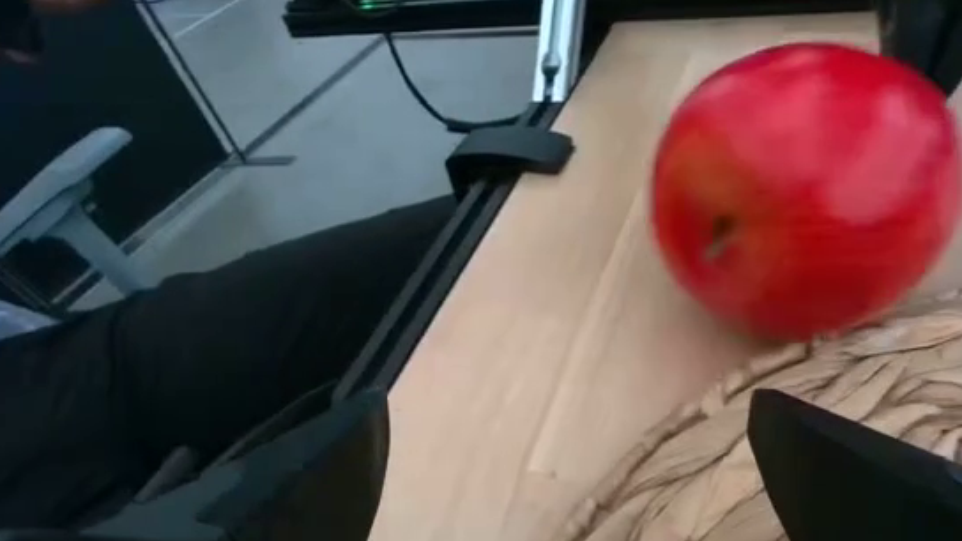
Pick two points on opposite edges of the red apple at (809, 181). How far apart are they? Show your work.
Physical span ≈ 7.6 cm
Edges: (809, 45), (809, 336)
Span in the image = 336 − 45 = 291 px
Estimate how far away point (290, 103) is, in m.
2.367
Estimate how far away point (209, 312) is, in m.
0.501
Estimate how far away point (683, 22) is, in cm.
35.8
